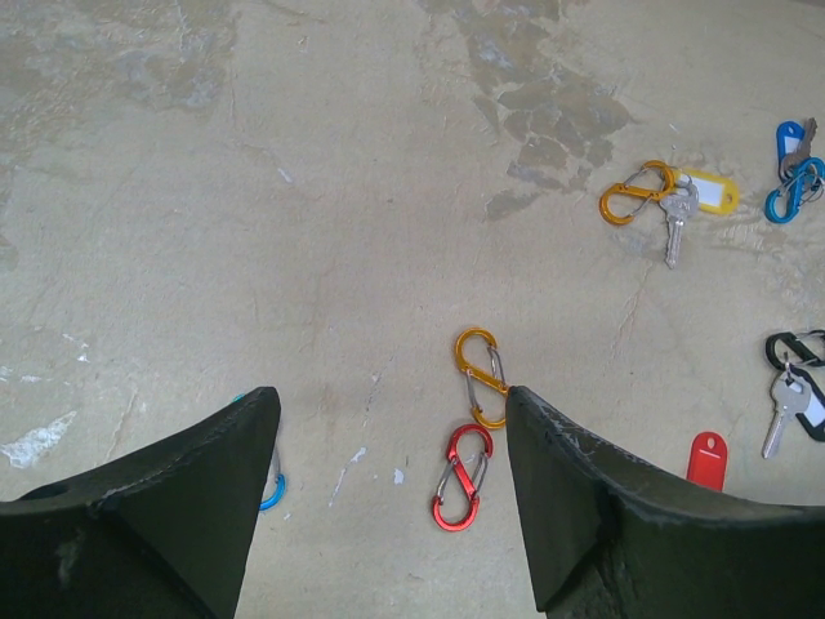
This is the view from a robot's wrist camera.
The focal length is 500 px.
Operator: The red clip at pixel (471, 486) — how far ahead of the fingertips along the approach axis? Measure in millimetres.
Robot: 20 mm.
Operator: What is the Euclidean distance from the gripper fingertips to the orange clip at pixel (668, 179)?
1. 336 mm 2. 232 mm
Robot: 2.
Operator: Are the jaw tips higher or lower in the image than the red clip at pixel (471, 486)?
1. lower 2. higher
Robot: 2.
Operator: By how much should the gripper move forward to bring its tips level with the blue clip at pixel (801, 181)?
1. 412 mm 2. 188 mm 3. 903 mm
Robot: 2.
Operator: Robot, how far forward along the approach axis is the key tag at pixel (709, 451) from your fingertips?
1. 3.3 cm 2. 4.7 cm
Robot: 2.
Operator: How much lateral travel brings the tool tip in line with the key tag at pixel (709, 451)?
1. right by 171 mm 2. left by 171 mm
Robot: 1.
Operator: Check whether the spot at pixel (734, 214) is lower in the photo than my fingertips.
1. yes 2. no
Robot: 2.
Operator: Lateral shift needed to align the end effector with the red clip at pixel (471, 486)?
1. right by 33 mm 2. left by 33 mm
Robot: 1.
